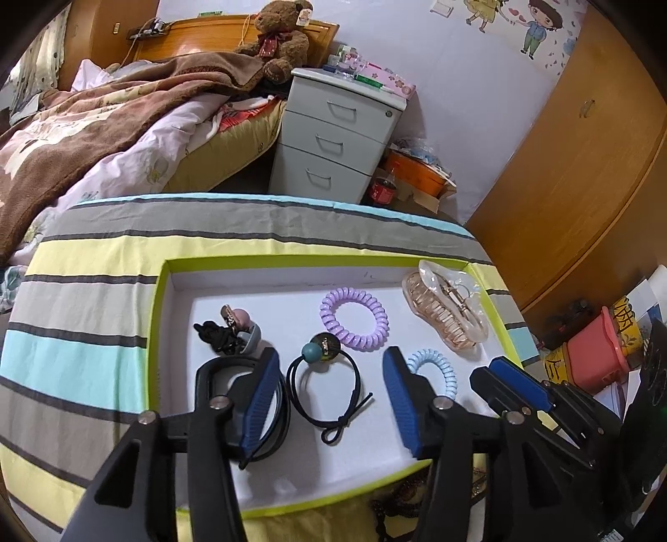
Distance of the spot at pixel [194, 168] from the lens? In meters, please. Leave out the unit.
0.540

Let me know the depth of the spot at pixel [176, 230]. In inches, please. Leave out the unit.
7.7

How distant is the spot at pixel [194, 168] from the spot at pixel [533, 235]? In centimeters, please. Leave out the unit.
108.0

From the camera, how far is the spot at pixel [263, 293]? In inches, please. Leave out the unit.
7.2

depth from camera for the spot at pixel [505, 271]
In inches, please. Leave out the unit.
31.9

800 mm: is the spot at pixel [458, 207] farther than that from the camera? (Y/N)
Y

